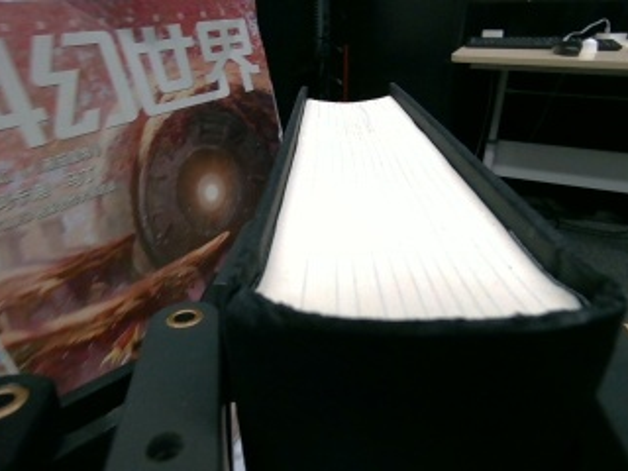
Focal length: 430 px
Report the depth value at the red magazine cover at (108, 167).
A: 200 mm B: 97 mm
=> A
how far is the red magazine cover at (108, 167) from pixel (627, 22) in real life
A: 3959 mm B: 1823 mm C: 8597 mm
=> B
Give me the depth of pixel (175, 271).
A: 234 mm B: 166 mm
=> A
